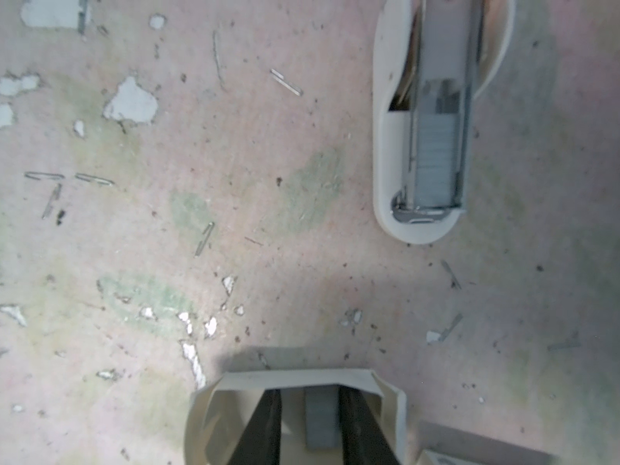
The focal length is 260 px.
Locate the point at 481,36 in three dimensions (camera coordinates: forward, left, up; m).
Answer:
(0.069, -0.043, 0.047)

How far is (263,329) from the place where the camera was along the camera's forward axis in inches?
3.64

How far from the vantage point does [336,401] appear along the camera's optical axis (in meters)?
0.08

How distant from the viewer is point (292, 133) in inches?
3.48

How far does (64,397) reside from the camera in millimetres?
91

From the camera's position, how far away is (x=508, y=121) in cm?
9.1

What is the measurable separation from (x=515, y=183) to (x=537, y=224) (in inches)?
0.64

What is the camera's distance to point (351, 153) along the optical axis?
9.0cm

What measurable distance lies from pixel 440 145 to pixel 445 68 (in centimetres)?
1.8

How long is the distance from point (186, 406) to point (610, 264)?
0.532 ft

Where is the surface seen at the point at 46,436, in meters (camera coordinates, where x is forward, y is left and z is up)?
(0.092, 0.097, -0.070)

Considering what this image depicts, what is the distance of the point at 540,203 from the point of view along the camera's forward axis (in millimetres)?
93

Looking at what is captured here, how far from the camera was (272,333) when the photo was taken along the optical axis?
93 millimetres

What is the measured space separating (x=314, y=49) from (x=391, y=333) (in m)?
0.09

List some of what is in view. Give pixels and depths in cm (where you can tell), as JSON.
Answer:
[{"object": "stapler", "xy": [424, 169], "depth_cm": 7.6}, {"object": "staples", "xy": [320, 423], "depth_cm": 7.4}, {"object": "open cardboard tray", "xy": [207, 419]}, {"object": "desk", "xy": [211, 248], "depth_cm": 9.0}]
